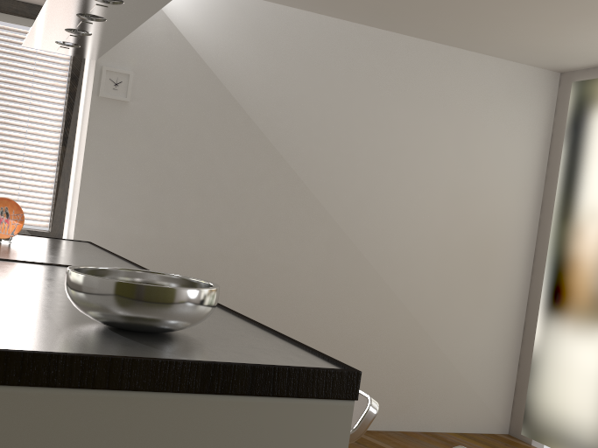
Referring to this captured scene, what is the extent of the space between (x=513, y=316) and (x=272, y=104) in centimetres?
248

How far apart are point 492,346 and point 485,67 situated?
204cm

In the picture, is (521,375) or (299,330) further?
(521,375)

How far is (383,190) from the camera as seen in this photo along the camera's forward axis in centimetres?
540

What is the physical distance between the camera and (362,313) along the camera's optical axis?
539 cm

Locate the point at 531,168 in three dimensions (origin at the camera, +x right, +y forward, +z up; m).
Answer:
(1.73, 5.91, 0.41)

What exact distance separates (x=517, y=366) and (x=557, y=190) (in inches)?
53.2

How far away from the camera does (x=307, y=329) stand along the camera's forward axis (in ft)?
17.1

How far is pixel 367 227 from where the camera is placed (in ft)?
17.6

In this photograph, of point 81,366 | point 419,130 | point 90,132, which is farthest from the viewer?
point 419,130

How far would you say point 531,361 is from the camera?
5.86m

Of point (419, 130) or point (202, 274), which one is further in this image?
point (419, 130)

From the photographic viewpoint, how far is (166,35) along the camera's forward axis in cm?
471

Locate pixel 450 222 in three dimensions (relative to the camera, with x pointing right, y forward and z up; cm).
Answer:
(108, 564, 1)

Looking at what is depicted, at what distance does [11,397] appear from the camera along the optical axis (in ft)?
3.80

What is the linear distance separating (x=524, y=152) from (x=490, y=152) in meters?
0.30

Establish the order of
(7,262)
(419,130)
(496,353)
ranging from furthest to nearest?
(496,353)
(419,130)
(7,262)

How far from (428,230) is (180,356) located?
4.40 metres

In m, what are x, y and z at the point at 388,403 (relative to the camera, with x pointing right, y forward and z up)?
(0.63, 5.52, -1.27)

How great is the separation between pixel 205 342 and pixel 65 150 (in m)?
3.56

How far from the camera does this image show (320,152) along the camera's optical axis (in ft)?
17.0

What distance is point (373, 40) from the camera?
530 centimetres

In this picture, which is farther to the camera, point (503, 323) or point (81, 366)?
point (503, 323)
